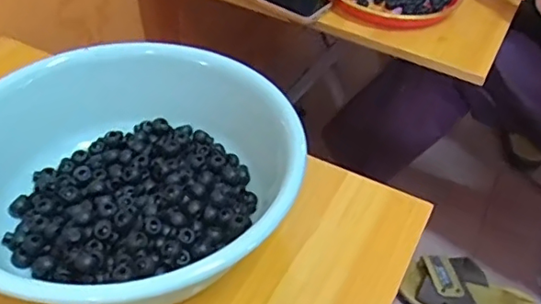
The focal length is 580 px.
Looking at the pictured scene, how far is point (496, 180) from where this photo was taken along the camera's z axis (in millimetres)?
1288

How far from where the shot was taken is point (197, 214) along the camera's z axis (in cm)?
52.8

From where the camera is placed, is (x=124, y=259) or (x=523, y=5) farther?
(x=523, y=5)

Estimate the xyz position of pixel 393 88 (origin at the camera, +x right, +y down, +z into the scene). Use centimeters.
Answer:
(21.0, -10.8, 97.2)

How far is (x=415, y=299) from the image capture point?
1.042m

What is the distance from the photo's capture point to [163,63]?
584 mm

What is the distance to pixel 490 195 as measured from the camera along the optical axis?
4.104 ft

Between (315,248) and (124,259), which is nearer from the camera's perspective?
(124,259)

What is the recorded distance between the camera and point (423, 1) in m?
0.870

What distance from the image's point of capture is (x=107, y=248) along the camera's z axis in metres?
0.504

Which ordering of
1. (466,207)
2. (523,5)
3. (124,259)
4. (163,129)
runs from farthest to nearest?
(466,207), (523,5), (163,129), (124,259)

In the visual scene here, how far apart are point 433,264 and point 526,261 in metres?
0.219

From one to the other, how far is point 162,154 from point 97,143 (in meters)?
0.074

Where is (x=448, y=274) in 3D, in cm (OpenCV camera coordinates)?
(32.4, 22.2, 103.8)

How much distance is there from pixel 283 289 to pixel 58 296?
26.0 centimetres

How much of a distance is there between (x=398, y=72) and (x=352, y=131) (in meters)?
0.183

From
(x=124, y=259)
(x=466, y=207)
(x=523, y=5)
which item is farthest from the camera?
(x=466, y=207)

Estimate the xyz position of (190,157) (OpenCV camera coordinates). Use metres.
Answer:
(-0.081, 0.005, 0.593)

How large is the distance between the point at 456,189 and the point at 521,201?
6.02 inches

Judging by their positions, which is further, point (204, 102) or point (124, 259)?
point (204, 102)

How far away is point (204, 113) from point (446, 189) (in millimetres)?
775

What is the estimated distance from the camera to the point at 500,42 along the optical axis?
2.791 ft

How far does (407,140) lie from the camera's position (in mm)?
1049
